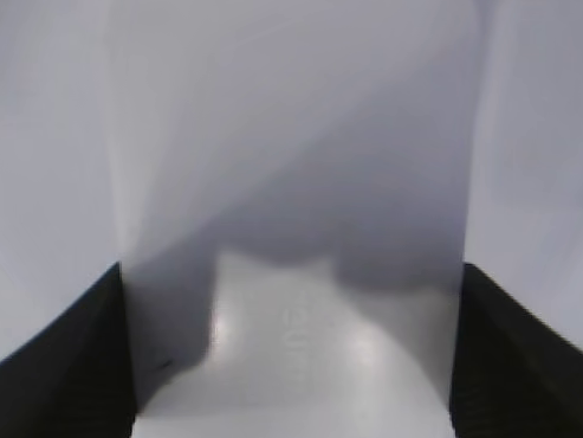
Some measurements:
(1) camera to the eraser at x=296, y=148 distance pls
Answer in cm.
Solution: 10.0 cm
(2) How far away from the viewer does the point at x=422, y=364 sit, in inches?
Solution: 4.7 in
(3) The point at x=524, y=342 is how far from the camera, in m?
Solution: 0.087 m
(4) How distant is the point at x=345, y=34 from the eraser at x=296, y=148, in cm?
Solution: 2.1 cm
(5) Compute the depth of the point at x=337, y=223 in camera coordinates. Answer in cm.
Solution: 10.5 cm
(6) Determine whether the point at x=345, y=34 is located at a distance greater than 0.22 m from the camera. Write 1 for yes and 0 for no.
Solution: 0
